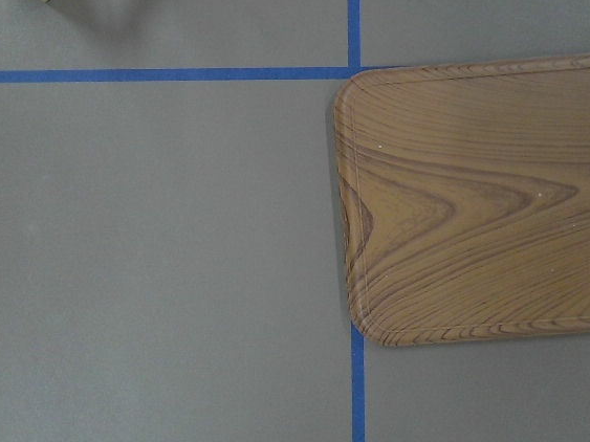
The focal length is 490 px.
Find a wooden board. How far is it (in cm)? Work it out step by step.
Pixel: (476, 169)
Edges: (472, 64), (492, 338)
Span in pixels = sqrt((492 - 472)^2 + (338 - 64)^2) = 275 px
Actual span: about 21.1 cm
Depth = focal length * actual span / span in pixels = 490 * 21.1 / 275 = 37.6 cm
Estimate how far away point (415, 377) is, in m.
0.381
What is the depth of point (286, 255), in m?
0.388
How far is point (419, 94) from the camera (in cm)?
38.0
